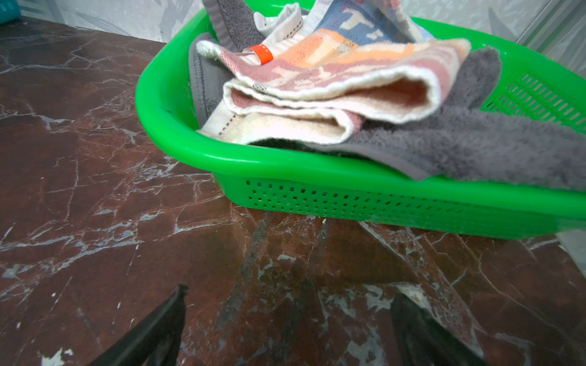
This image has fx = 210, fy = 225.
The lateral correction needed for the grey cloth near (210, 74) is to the left.
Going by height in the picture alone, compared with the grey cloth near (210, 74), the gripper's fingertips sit lower.
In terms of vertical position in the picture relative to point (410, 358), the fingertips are further up.
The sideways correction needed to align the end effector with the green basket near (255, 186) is 2 centimetres to the left.
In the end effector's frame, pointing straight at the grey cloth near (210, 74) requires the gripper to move up.
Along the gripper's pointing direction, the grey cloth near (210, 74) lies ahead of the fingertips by 10 centimetres.
